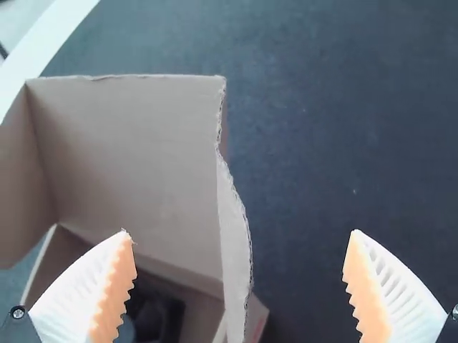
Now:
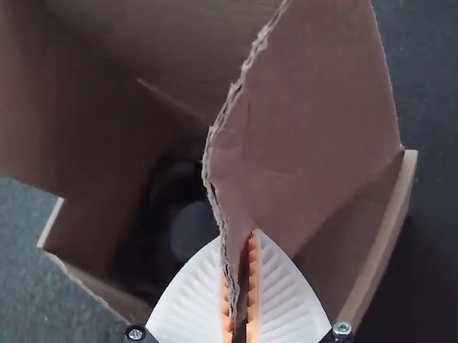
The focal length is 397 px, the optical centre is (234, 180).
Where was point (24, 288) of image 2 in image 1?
out of view
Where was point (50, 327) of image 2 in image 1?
out of view
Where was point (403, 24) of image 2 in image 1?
[279, 146]
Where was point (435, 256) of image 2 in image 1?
out of view
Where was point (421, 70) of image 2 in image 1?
[289, 192]
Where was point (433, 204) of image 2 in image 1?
[289, 309]
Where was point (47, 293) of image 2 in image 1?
out of view
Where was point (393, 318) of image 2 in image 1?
out of view
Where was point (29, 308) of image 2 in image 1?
out of view
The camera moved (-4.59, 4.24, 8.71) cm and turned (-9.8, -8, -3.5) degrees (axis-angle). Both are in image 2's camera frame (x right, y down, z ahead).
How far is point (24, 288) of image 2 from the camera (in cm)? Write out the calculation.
Same point in image 1: out of view, so can't triangulate
Depth ≈ 32.1 cm
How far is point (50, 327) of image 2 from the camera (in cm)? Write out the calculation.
Same point in image 1: out of view, so can't triangulate
Depth ≈ 29.1 cm
